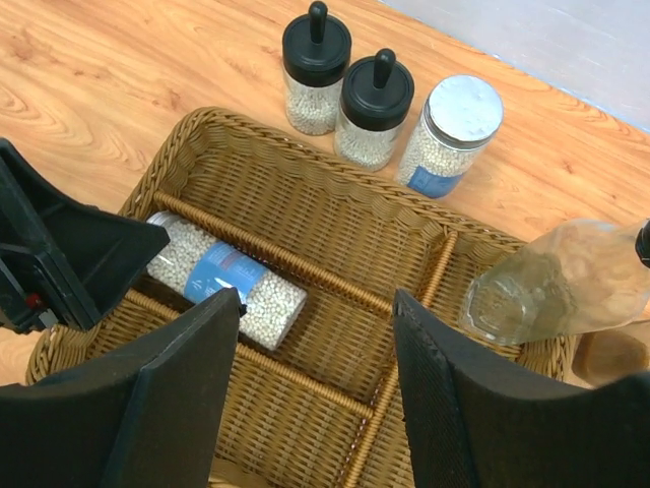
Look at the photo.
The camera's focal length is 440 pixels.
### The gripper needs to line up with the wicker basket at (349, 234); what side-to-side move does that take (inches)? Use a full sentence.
I need to move sideways to line up with the wicker basket at (349, 234), and the move is 1.0 in right.

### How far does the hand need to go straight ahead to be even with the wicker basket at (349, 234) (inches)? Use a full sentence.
Moving straight along its axis, the tool tip reaches the level of the wicker basket at (349, 234) after 8.2 in.

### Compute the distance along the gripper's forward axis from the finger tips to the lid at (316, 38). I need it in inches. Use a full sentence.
Along the tool axis, the lid at (316, 38) sits beyond the tool tip by 11.4 in.

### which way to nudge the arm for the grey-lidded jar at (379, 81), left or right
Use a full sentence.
Relative to my fingers, the grey-lidded jar at (379, 81) is on my right.

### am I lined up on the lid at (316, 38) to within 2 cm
no

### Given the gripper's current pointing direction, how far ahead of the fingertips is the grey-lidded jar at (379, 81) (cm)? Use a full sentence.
For the fingertips to be even with the grey-lidded jar at (379, 81), the arm must advance 25.1 cm.

